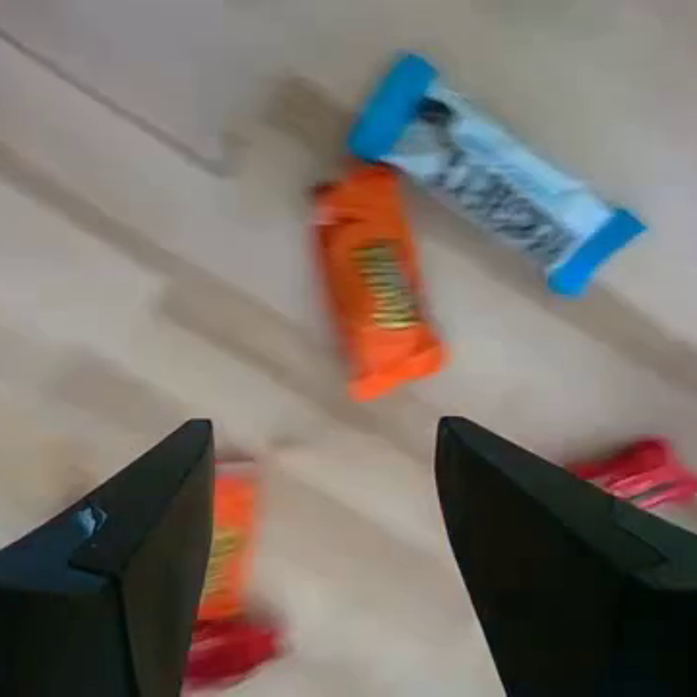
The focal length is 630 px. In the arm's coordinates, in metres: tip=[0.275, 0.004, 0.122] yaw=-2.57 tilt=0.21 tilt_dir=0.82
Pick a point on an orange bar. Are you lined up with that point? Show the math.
Orange bar: at (380, 281)
Going straight down, the gripper lands at: (379, 272)
Offset right in the image ≈ 0.000 m
Offset up in the image ≈ -0.004 m
Image right, in the arm's axes = (cos(yaw), sin(yaw)) = (cos(-2.57), sin(-2.57)) = (-0.841, -0.541)
Image up, in the arm's axes = (-sin(yaw), cos(yaw)) = (0.541, -0.841)
Move = offset right × image right + offset up × image up = 0.000 × (-0.841, -0.541) + (-0.004) × (0.541, -0.841) = (-0.002, 0.003) m
Goal = tip + move = (0.275, 0.004) + (-0.002, 0.003) = (0.273, 0.007) m
Length of the move = √((-0.002)² + 0.003²) = 0.004 m
Lined up (within 0.02 m)? 0.004 < 0.02, so yes
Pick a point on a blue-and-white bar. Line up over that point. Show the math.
Blue-and-white bar: at (498, 175)
Going straight down, the gripper lands at: (379, 272)
Offset right in the image ≈ 0.034 m
Offset up in the image ≈ 0.031 m
Image right, in the arm's axes = (cos(yaw), sin(yaw)) = (cos(-2.57), sin(-2.57)) = (-0.841, -0.541)
Image up, in the arm's axes = (-sin(yaw), cos(yaw)) = (0.541, -0.841)
Move = offset right × image right + offset up × image up = 0.034 × (-0.841, -0.541) + 0.031 × (0.541, -0.841) = (-0.012, -0.044) m
Goal = tip + move = (0.275, 0.004) + (-0.012, -0.044) = (0.263, -0.040) m
Length of the move = √((-0.012)² + (-0.044)²) = 0.046 m
Lined up already (within 0.02 m)? 0.046 ≥ 0.02, so no
